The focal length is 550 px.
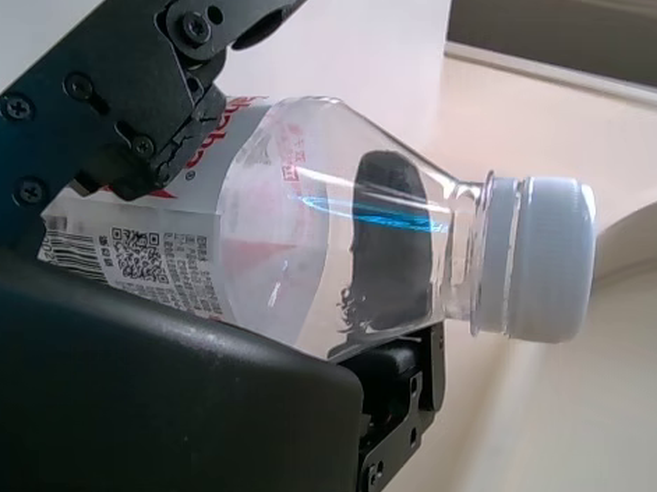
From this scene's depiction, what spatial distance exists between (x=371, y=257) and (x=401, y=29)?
658mm

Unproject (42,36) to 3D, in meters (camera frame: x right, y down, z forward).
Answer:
(-0.135, -0.099, 0.253)

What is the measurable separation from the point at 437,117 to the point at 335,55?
504mm

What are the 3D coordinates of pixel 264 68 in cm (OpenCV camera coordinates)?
(-5.2, -14.4, 44.3)

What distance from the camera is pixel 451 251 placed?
0.106 m

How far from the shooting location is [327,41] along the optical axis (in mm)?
526

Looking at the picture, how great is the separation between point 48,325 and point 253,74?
0.408 m

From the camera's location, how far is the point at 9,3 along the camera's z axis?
9.14 inches

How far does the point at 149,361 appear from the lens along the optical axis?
0.196 ft

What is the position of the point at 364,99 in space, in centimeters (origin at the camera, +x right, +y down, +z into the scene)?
(4.5, -18.1, 67.4)

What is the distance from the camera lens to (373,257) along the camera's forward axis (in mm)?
106

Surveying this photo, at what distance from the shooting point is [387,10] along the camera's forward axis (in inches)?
24.92

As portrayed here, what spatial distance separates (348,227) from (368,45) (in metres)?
0.570

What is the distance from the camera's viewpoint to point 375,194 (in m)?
0.106

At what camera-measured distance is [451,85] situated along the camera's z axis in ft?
3.468

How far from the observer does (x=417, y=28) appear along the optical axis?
75.6 cm
